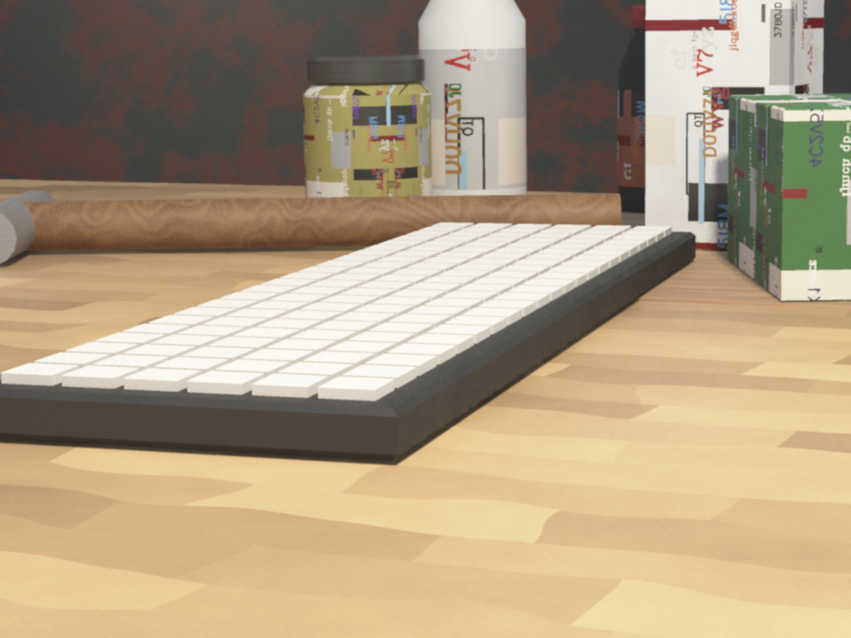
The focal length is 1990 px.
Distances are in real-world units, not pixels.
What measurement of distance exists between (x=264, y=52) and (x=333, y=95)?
239.0cm

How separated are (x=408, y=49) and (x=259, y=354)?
2891 millimetres

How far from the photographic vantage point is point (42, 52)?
11.040 feet

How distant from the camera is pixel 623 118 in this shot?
45.31 inches

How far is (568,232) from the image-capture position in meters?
0.894

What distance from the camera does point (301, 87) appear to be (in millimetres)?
3421

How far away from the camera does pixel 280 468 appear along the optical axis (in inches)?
20.26

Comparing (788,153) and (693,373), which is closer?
(693,373)

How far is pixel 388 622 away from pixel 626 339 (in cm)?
34.2

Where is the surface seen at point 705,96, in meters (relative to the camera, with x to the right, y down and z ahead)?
(0.134, -0.107, 0.950)

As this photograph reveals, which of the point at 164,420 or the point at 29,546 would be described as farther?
the point at 164,420

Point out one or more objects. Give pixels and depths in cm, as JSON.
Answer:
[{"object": "keyboard", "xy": [346, 344], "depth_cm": 59.6}, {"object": "hammer", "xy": [273, 220], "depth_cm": 98.3}]

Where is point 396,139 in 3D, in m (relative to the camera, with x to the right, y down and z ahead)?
(-0.016, -0.095, 1.054)

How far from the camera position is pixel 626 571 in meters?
0.414

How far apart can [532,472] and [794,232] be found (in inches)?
12.22

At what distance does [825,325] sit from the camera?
0.737m

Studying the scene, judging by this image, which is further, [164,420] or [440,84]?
[440,84]

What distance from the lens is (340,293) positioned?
0.715 metres
